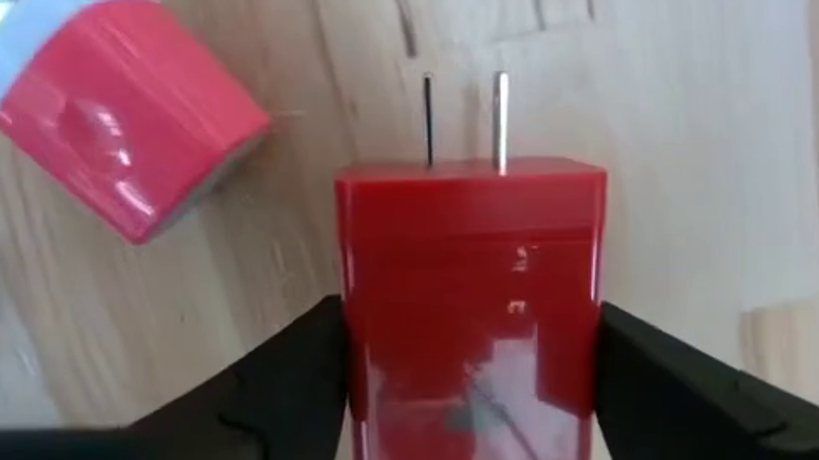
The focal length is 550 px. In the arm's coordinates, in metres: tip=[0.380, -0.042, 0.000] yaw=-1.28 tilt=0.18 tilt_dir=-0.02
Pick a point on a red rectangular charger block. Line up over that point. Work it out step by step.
Red rectangular charger block: pixel (471, 302)
Where the gripper would land: (470, 321)
Offset right in the picture ≈ -0.002 m
Offset up in the picture ≈ 0.010 m
Picture right, in the arm's axes = (cos(yaw), sin(yaw)) = (cos(-1.28), sin(-1.28)) = (0.287, -0.958)
Picture up, in the arm's axes = (-sin(yaw), cos(yaw)) = (0.958, 0.287)
Move = offset right · picture right + offset up · picture up = -0.002 · (0.287, -0.958) + 0.010 · (0.958, 0.287) = (0.009, 0.005) m
Target = tip + move = (0.380, -0.042) + (0.009, 0.005) = (0.389, -0.037) m
Length of the move = √(0.009² + 0.005²) = 0.010 m
Already lined up (within 0.02 m)? 0.010 < 0.02, so yes
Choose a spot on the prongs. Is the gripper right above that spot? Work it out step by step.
Prongs: pixel (501, 125)
Where the gripper would land: (470, 321)
Offset right in the picture ≈ 0.008 m
Offset up in the picture ≈ 0.038 m
Picture right, in the arm's axes = (cos(yaw), sin(yaw)) = (cos(-1.28), sin(-1.28)) = (0.287, -0.958)
Picture up, in the arm's axes = (-sin(yaw), cos(yaw)) = (0.958, 0.287)
Move = offset right · picture right + offset up · picture up = 0.008 · (0.287, -0.958) + 0.038 · (0.958, 0.287) = (0.039, 0.003) m
Target = tip + move = (0.380, -0.042) + (0.039, 0.003) = (0.419, -0.039) m
Length of the move = √(0.039² + 0.003²) = 0.039 m
Lined up (within 0.02 m)? 0.039 ≥ 0.02, so no
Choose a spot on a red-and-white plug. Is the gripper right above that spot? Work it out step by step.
Red-and-white plug: pixel (105, 98)
Where the gripper would land: (470, 321)
Offset right in the picture ≈ -0.057 m
Offset up in the picture ≈ 0.042 m
Picture right, in the arm's axes = (cos(yaw), sin(yaw)) = (cos(-1.28), sin(-1.28)) = (0.287, -0.958)
Picture up, in the arm's axes = (-sin(yaw), cos(yaw)) = (0.958, 0.287)
Move = offset right · picture right + offset up · picture up = -0.057 · (0.287, -0.958) + 0.042 · (0.958, 0.287) = (0.024, 0.067) m
Target = tip + move = (0.380, -0.042) + (0.024, 0.067) = (0.404, 0.025) m
Length of the move = √(0.024² + 0.067²) = 0.071 m
Lined up (within 0.02 m)? 0.071 ≥ 0.02, so no
